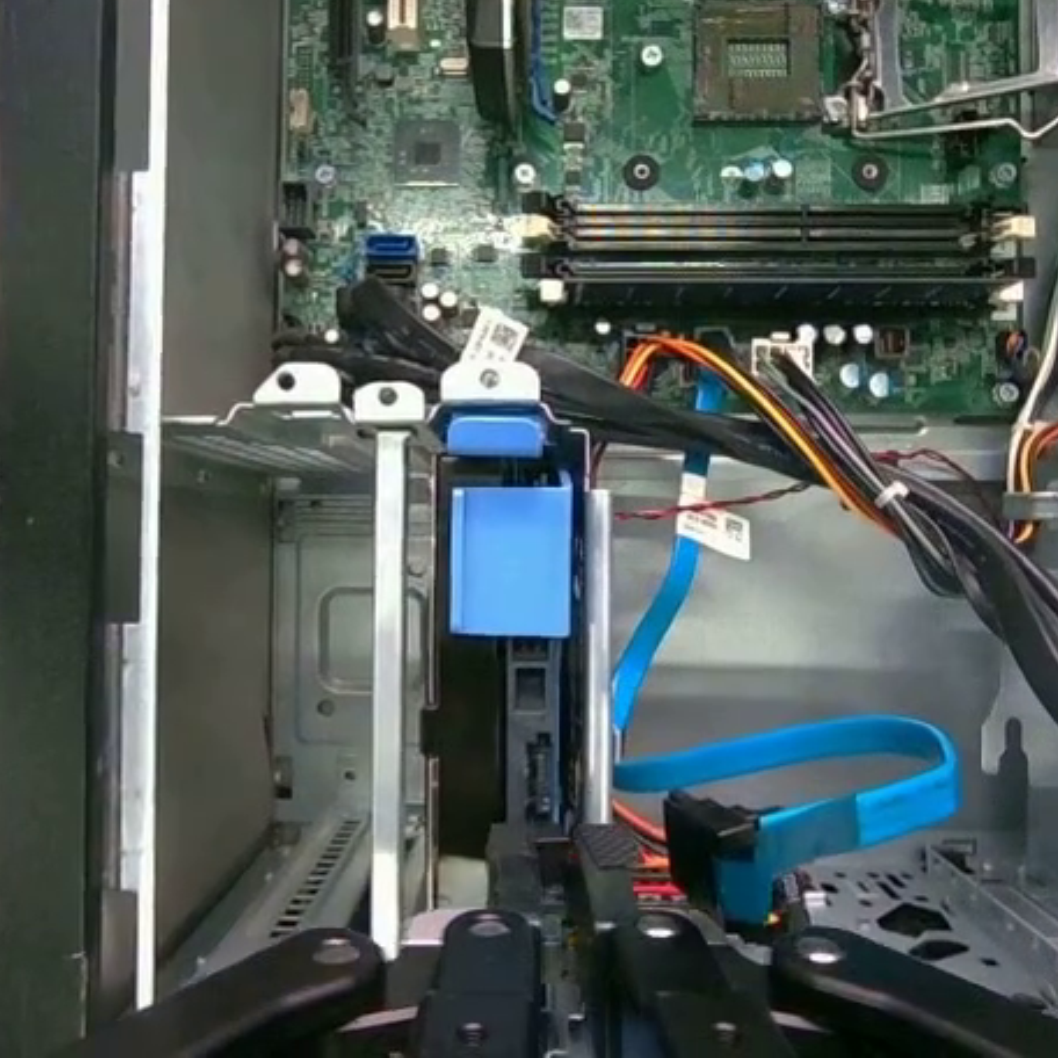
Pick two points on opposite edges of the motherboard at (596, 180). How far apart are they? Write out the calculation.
True span ≈ 24.3 cm
Edge pixels: (284, 180), (1024, 180)
Span in pixels = 1024 − 284 = 740 px
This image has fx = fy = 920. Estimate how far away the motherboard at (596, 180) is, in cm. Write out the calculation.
Depth = focal length × true span ÷ span in pixels = 920 × 24.3 ÷ 740 = 30.2 cm
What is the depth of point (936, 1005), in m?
0.098
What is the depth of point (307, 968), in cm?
10.3
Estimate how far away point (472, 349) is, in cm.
23.4
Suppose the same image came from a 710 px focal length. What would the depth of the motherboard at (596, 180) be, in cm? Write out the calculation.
Depth = focal length × true span ÷ span in pixels = 710 × 24.3 ÷ 740 = 23.3 cm
